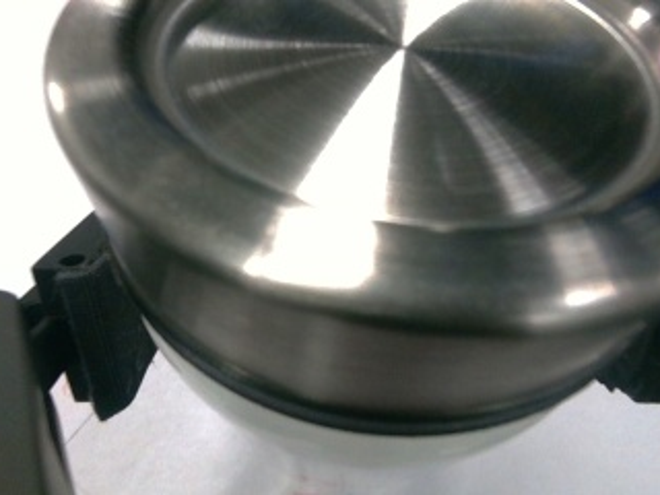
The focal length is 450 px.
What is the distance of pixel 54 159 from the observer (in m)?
0.231

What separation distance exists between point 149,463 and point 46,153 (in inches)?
6.70

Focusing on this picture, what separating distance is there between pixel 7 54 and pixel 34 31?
0.025 metres

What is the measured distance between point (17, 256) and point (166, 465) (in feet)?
0.388

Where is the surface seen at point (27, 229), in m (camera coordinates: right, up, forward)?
(-0.141, 0.008, 0.207)

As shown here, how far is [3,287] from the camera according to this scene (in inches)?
7.51

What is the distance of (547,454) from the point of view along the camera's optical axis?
15.9 cm

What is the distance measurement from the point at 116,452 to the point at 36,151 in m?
0.165

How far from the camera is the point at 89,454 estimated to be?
6.17 inches

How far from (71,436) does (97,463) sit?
15 mm

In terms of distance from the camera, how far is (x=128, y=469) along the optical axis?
0.154m

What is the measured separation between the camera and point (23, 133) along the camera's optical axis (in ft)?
0.789

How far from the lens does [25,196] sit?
0.217 m

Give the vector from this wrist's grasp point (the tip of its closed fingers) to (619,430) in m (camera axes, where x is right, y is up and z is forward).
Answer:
(0.103, -0.072, 0.057)

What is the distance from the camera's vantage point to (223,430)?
0.162 metres

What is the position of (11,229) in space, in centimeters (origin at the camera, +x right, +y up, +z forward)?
(-14.9, 0.8, 20.7)

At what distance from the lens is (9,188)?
22.0 cm

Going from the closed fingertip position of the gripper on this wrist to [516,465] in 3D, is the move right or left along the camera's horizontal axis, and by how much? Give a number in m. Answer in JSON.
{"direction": "right", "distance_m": 0.062}

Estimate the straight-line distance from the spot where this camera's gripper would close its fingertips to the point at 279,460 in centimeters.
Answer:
9.6

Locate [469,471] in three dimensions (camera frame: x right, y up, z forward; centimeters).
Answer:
(4.9, -7.8, 15.6)

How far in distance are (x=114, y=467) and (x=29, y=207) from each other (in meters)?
0.133
